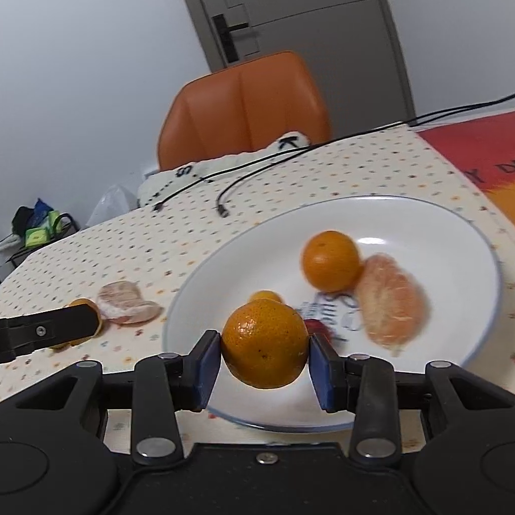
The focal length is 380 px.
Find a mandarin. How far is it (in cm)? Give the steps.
Position in the image: (265, 343)
Edges: (234, 375), (297, 312)
Span in the image = √((297 - 234)² + (375 - 312)²) = 89 px
Actual span ≈ 3.2 cm
Depth = focal length · actual span / span in the image = 380 · 3.2 / 89 = 13.7 cm
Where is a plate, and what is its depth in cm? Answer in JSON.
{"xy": [478, 240], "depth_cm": 20.0}
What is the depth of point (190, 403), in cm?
9.3
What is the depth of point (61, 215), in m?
1.789
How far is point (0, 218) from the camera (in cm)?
187.3
